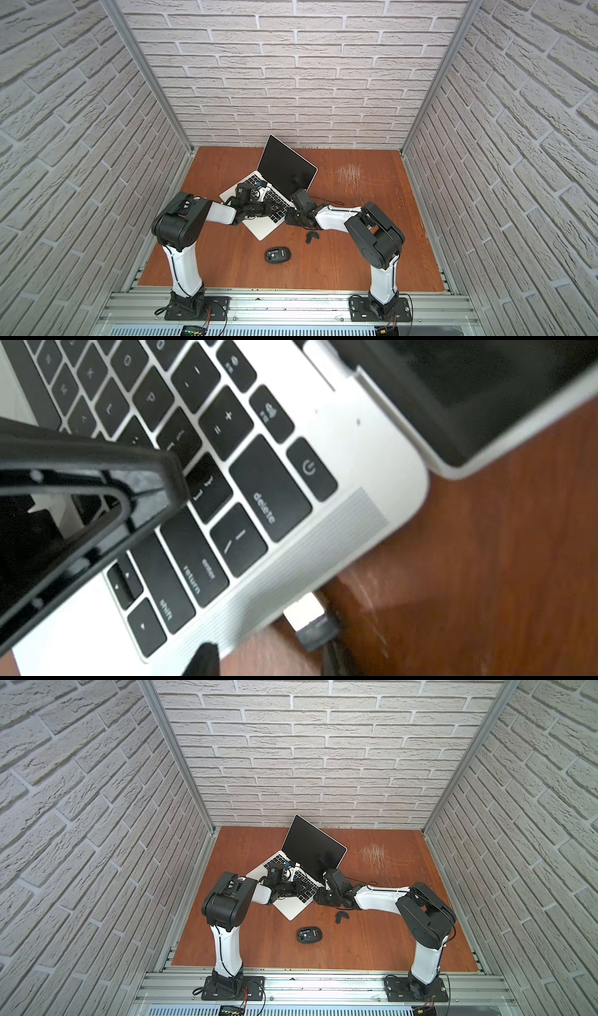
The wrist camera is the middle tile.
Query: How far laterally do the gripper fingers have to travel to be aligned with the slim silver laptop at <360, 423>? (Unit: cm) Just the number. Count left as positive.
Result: -2.0
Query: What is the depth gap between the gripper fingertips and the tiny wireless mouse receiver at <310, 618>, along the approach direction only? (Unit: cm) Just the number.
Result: 0.6
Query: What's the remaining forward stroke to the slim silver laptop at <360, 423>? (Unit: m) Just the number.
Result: 0.021
